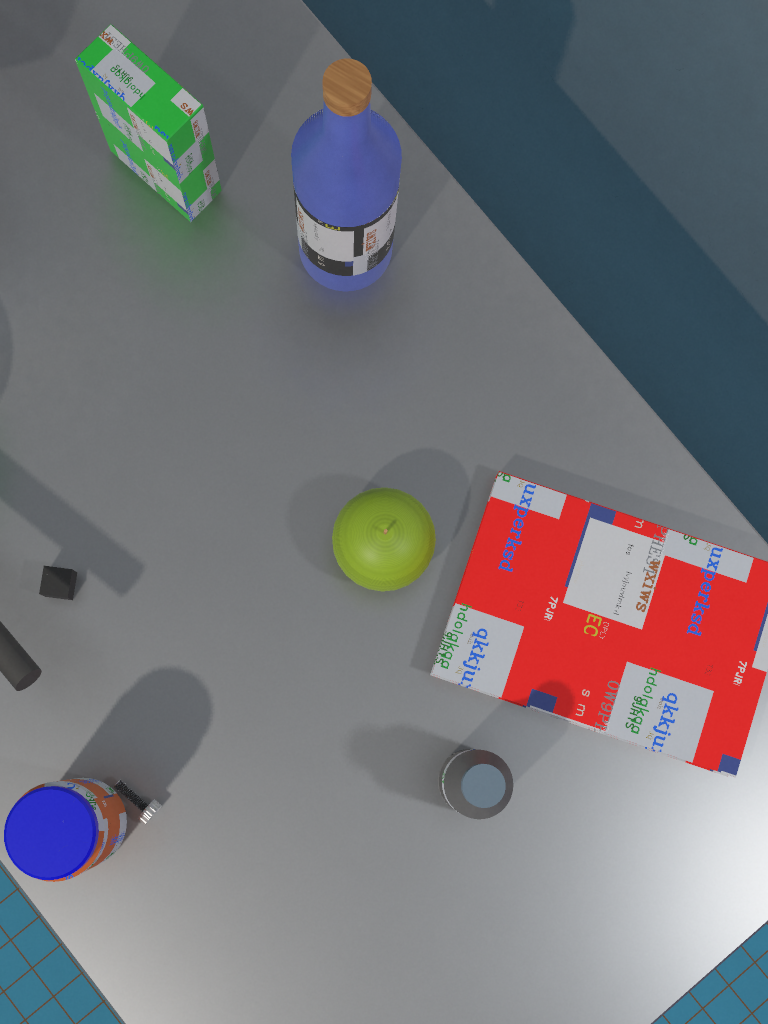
Seen from the camera, the cube @ (58, 582) lies at a depth of one hundred twelve centimetres.
Measured in 3D, the distance from the cube @ (58, 582) to the spot at pixel (294, 171) is thirty-six centimetres.
Relative to the camera, the bolt @ (139, 802) sits at a depth of one hundred ten centimetres.
Along the camera's viewing axis, the jar @ (64, 828) is ninety-eight centimetres out.
The distance from the camera to the box @ (151, 122) is one hundred three centimetres.
The distance between the lens and the spot at pixel (181, 77) is one hundred twenty-one centimetres.
